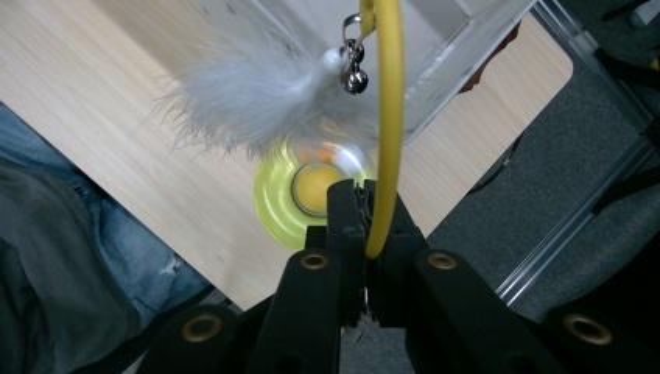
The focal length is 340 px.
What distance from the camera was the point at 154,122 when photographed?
1.461 ft

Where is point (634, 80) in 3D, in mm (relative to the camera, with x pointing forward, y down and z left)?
(1139, -360, -1033)

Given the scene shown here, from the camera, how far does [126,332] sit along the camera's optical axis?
511 millimetres

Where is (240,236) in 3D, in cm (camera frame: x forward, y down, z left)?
(46.4, 6.8, 12.2)

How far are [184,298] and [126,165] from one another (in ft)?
0.79

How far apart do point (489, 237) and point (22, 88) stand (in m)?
1.25

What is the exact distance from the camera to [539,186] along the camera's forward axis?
1194 mm

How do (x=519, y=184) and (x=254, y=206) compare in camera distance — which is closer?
(x=254, y=206)

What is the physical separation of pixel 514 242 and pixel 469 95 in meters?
0.90

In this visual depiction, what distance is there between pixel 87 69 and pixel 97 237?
226 mm

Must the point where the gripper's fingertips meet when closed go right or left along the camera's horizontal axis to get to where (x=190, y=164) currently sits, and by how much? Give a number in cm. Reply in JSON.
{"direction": "left", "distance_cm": 19.5}

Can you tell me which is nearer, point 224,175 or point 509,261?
point 224,175

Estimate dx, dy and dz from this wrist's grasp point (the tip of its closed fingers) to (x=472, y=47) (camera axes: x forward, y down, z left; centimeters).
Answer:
(24.7, -15.5, -14.4)

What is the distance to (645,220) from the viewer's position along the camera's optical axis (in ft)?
4.07

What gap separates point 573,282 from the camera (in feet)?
4.01

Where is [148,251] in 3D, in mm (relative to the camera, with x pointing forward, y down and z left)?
(481, 93, 258)

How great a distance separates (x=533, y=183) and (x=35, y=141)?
1342mm

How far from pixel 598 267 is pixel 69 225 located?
1565 millimetres

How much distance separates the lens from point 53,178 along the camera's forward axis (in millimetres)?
444

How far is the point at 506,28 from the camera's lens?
0.29 m

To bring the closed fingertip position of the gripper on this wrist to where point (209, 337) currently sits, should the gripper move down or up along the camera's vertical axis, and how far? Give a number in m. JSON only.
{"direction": "down", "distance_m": 0.018}

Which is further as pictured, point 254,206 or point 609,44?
point 609,44

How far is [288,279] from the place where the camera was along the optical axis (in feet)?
0.23

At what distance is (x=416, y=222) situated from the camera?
0.49m

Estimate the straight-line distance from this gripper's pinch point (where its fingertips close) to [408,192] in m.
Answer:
0.39
